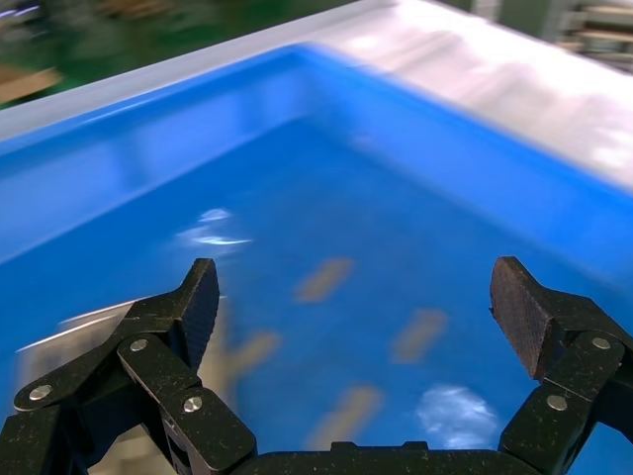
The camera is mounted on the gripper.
(1) How far off is the spot at pixel x=459, y=414 from whoever took this picture? (in m) Answer in JSON.
Solution: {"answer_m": 0.240}
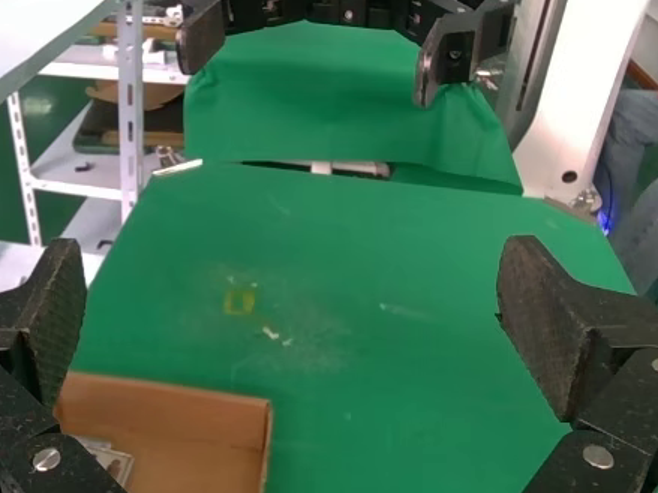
(2) How far off is the spot at pixel x=29, y=191 from whoever took this picture? (in m) Answer in JSON.
Solution: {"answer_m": 1.695}
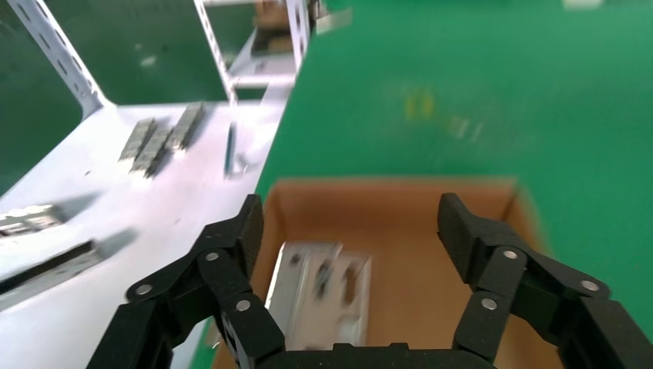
(3) How far off is the spot at pixel x=306, y=242 from whoever took this picture? (in m) Answer in JSON.
Solution: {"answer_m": 0.270}
